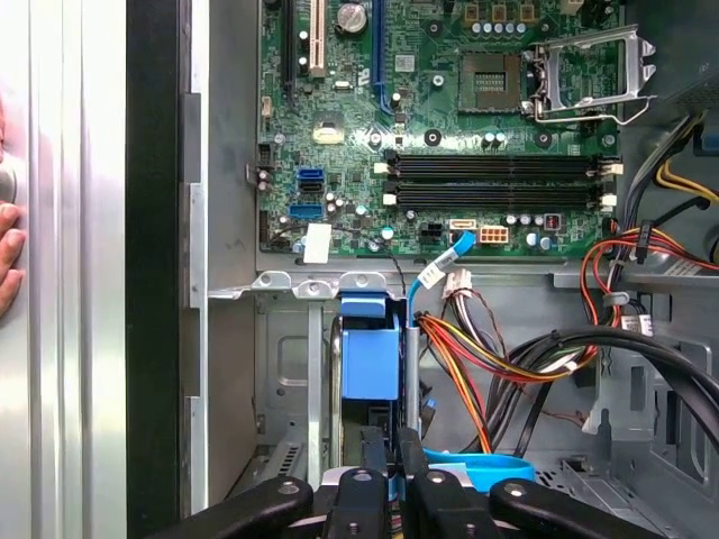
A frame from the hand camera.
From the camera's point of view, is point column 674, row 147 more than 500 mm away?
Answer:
No
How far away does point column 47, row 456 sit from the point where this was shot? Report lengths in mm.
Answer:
I'd say 335 mm.
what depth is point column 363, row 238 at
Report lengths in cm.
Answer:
30.4 cm from the camera.
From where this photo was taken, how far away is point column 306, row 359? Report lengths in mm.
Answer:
Maybe 321 mm.
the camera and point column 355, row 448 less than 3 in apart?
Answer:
No
